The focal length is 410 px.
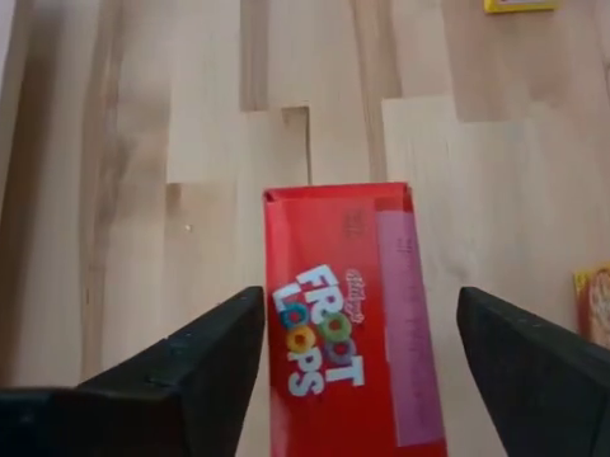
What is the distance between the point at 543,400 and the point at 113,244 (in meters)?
0.23

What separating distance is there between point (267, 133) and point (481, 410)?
19.1 centimetres

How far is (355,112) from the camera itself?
0.25 metres

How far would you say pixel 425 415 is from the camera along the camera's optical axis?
0.09 m

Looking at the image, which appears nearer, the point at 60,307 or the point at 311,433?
the point at 311,433

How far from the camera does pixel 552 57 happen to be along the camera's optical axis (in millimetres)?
239

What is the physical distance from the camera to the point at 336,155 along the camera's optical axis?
24.1cm

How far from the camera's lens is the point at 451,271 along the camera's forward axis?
0.22m

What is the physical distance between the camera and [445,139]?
0.23 m

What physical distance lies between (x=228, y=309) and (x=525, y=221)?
0.614 ft

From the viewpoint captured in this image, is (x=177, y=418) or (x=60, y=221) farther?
(x=60, y=221)

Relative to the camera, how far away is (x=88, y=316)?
0.23m

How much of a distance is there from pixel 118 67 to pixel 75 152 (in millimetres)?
63

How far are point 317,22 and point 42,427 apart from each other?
276 millimetres

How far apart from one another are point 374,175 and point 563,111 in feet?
0.38

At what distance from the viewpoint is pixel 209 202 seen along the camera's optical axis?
24.4 cm

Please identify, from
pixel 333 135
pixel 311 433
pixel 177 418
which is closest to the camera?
pixel 177 418

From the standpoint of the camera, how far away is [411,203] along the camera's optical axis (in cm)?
10.9

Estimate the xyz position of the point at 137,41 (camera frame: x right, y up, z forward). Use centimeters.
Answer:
(-11.1, 12.5, 27.9)

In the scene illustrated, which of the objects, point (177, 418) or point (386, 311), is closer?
point (177, 418)

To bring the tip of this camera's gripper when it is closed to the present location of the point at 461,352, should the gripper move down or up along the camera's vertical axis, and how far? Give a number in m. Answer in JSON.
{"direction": "down", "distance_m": 0.043}

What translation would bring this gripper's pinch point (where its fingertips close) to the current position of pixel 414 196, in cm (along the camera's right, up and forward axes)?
(4.6, 3.8, 12.0)

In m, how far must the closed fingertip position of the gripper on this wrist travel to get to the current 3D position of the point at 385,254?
0.02

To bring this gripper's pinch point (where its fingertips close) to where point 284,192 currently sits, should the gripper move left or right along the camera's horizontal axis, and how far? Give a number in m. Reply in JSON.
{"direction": "left", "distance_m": 0.021}

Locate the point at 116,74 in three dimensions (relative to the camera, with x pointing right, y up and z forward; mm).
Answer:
(-123, 101, 275)

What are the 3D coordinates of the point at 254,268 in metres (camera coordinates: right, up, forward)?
(-0.028, -0.022, 0.230)

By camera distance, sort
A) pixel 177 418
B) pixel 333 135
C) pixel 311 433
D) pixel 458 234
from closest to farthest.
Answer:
pixel 177 418, pixel 311 433, pixel 458 234, pixel 333 135
